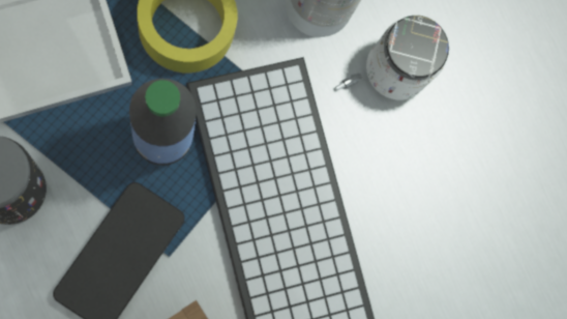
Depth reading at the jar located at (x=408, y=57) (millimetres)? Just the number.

1045

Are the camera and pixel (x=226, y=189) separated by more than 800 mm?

yes

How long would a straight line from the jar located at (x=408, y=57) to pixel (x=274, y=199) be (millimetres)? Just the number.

203

